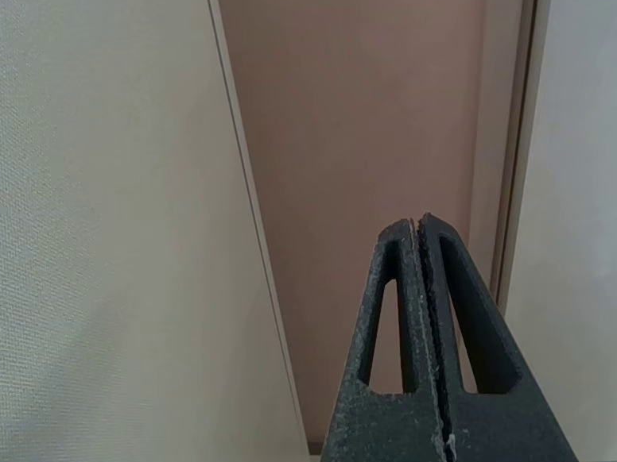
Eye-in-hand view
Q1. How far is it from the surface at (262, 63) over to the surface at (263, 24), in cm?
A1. My estimate is 4.9 cm.

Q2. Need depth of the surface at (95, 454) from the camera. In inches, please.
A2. I'd say 11.7 in.

